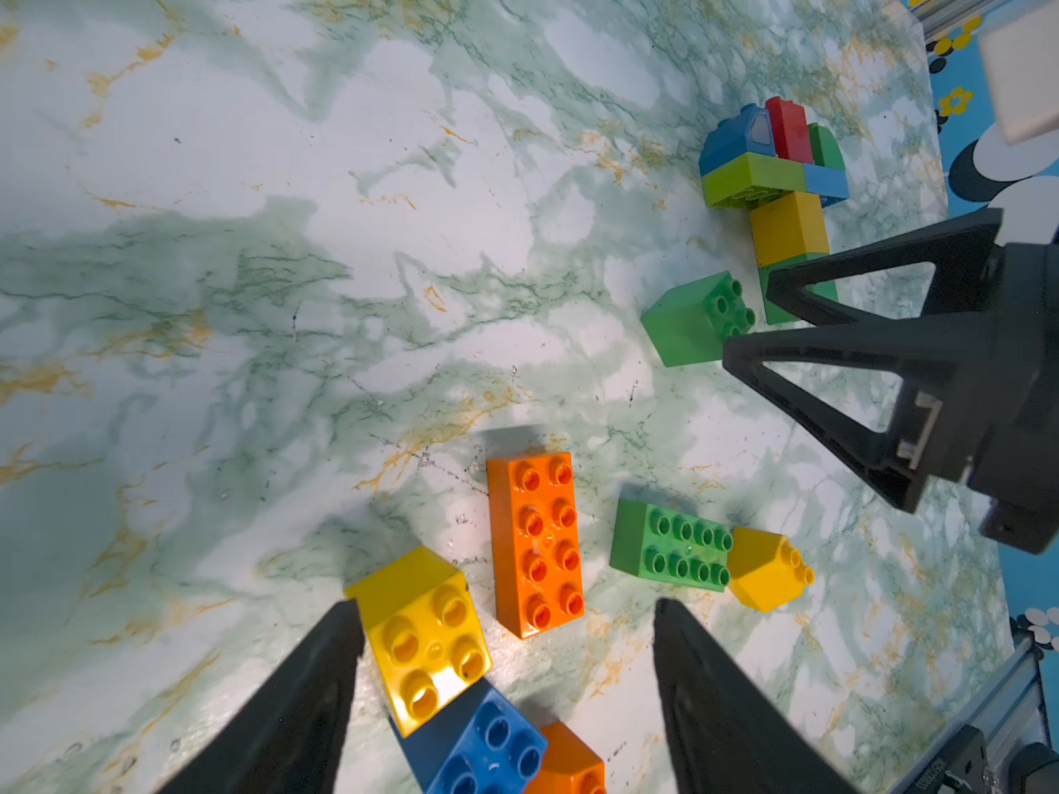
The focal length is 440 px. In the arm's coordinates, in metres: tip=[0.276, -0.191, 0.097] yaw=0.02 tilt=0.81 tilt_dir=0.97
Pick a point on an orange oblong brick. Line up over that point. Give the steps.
Orange oblong brick: pixel (535, 542)
Going straight down, the gripper lands at: (379, 550)
Gap right in the picture ≈ 0.058 m
Gap up in the picture ≈ 0.001 m
Picture right, in the arm's axes = (cos(yaw), sin(yaw)) = (cos(0.02), sin(0.02)) = (1.000, 0.020)
Picture up, in the arm's axes = (-sin(yaw), cos(yaw)) = (-0.020, 1.000)
Move = gap right × picture right + gap up × picture up = 0.058 × (1.000, 0.020) + 0.001 × (-0.020, 1.000) = (0.058, 0.002) m
Target = tip + move = (0.276, -0.191) + (0.058, 0.002) = (0.334, -0.189) m
Distance to move = √(0.058² + 0.002²) = 0.058 m
Lined up to begin with (within 0.02 m)? 0.058 ≥ 0.02, so no
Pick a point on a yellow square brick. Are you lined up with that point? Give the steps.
Yellow square brick: pixel (427, 640)
Going straight down, the gripper lands at: (379, 550)
Gap right in the picture ≈ 0.005 m
Gap up in the picture ≈ -0.018 m
Picture right, in the arm's axes = (cos(yaw), sin(yaw)) = (cos(0.02), sin(0.02)) = (1.000, 0.020)
Picture up, in the arm's axes = (-sin(yaw), cos(yaw)) = (-0.020, 1.000)
Move = gap right × picture right + gap up × picture up = 0.005 × (1.000, 0.020) + (-0.018) × (-0.020, 1.000) = (0.005, -0.018) m
Target = tip + move = (0.276, -0.191) + (0.005, -0.018) = (0.281, -0.209) m
Distance to move = √(0.005² + (-0.018)²) = 0.019 m
Lined up (within 0.02 m)? 0.019 < 0.02, so yes
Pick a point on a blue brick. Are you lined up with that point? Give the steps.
Blue brick: pixel (482, 750)
Going straight down, the gripper lands at: (379, 550)
Gap right in the picture ≈ 0.024 m
Gap up in the picture ≈ -0.051 m
Picture right, in the arm's axes = (cos(yaw), sin(yaw)) = (cos(0.02), sin(0.02)) = (1.000, 0.020)
Picture up, in the arm's axes = (-sin(yaw), cos(yaw)) = (-0.020, 1.000)
Move = gap right × picture right + gap up × picture up = 0.024 × (1.000, 0.020) + (-0.051) × (-0.020, 1.000) = (0.025, -0.051) m
Target = tip + move = (0.276, -0.191) + (0.025, -0.051) = (0.301, -0.242) m
Distance to move = √(0.025² + (-0.051)²) = 0.057 m
Lined up (within 0.02 m)? 0.057 ≥ 0.02, so no
